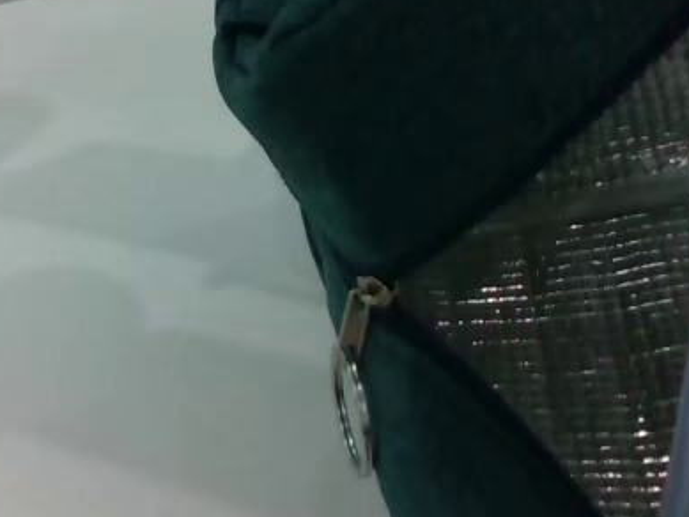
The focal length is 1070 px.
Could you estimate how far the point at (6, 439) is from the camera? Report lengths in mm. About 327 mm from the camera.
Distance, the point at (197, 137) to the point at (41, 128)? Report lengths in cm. Best guess: 7.6 cm.
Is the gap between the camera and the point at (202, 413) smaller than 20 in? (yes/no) Yes
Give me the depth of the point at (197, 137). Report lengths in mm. I'd estimate 482 mm.
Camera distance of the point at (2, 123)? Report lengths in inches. 19.7 in or so.
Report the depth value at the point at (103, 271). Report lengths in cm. The point at (103, 271) sits about 39.8 cm away.
